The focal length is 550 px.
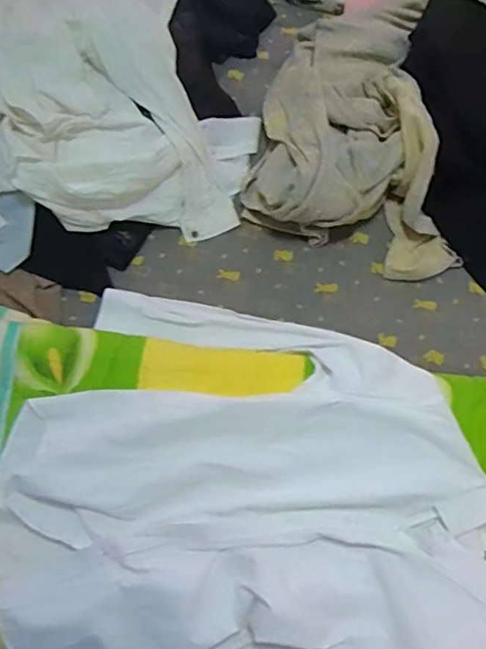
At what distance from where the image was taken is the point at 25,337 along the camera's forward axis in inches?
34.63

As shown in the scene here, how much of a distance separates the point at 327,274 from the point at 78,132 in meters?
0.540

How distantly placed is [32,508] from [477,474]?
63.2 centimetres

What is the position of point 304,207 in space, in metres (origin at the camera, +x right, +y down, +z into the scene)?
(0.109, -0.210, 0.965)

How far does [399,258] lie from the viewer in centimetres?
105.5

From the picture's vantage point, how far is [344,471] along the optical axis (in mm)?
803

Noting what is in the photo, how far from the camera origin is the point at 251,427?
0.799 metres

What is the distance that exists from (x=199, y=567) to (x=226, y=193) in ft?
2.267

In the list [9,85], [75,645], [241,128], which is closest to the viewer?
[75,645]

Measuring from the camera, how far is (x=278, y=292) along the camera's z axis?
104.2cm

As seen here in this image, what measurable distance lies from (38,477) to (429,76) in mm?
1072

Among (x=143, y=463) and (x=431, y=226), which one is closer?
(x=143, y=463)

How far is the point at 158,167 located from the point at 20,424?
1.692 feet

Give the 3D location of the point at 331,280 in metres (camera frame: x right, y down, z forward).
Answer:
(0.170, -0.086, 1.048)

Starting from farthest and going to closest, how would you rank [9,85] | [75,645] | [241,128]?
[241,128]
[9,85]
[75,645]

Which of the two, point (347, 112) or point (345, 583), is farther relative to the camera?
point (347, 112)

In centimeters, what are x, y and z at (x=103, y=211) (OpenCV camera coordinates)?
(-26.2, -21.4, 101.5)

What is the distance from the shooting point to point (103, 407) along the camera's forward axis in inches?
31.84

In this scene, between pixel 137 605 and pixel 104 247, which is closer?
pixel 137 605

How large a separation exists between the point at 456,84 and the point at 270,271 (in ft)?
1.908

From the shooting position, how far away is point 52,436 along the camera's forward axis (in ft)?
2.645

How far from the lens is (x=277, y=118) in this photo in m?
1.111

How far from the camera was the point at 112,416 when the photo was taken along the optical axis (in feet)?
2.598
